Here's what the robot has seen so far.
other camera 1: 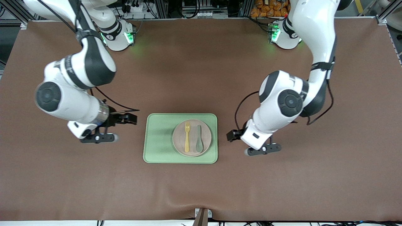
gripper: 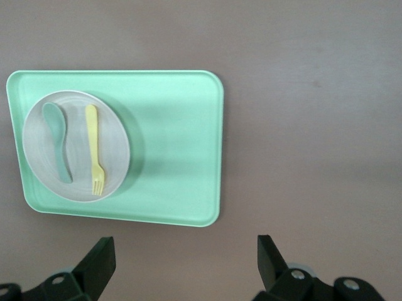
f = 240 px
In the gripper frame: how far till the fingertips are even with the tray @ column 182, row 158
Approx. 0.256 meters
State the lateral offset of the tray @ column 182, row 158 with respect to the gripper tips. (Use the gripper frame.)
0.021 meters left
